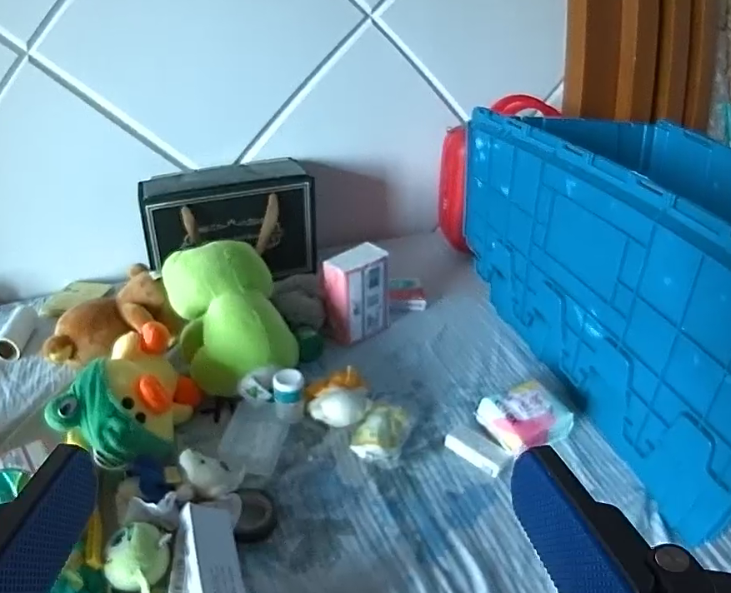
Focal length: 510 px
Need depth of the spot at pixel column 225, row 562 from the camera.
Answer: 376 millimeters.
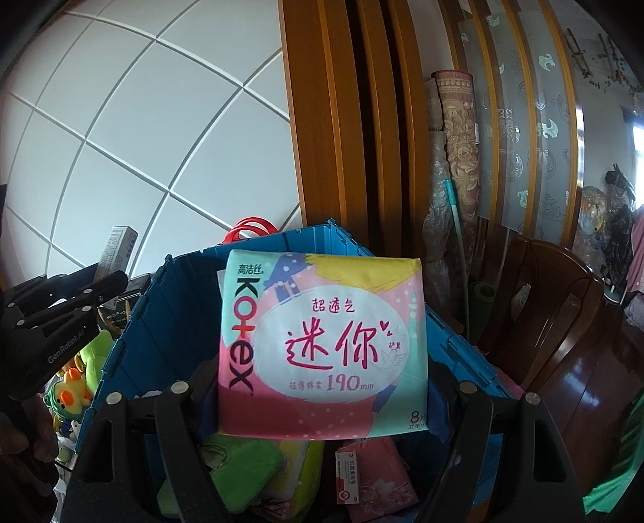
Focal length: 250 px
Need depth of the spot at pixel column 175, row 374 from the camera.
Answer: 352 millimeters.
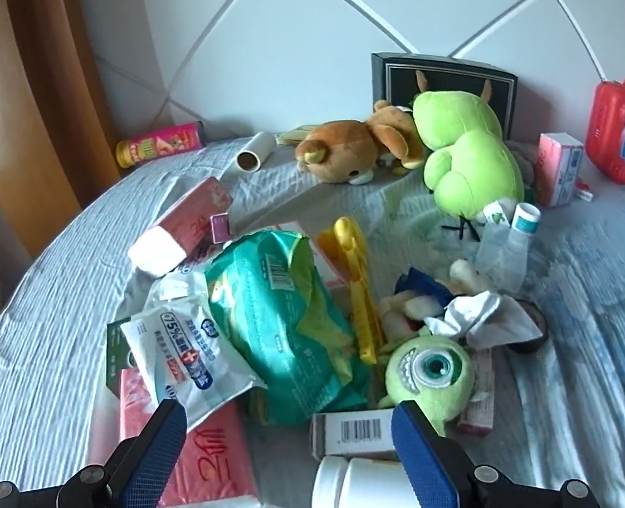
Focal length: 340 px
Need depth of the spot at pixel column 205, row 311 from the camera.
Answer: 250 millimeters.
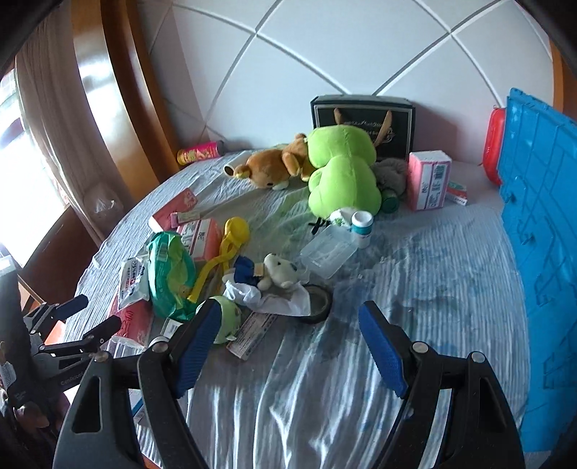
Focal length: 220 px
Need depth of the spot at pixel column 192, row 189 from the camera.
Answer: 640 millimeters.
